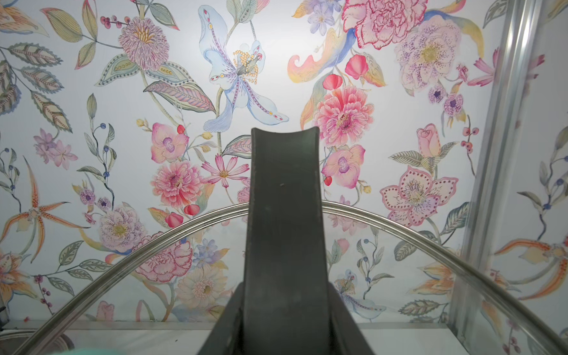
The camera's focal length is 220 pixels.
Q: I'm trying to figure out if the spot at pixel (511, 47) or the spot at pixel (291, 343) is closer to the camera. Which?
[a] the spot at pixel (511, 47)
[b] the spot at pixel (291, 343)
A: [b]
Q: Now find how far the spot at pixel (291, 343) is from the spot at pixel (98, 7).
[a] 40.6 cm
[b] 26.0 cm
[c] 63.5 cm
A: [c]
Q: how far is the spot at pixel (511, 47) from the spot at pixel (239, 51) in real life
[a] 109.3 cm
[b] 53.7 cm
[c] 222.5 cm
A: [b]
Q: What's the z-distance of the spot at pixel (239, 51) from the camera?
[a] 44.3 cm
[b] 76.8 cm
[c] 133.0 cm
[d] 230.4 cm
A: [a]
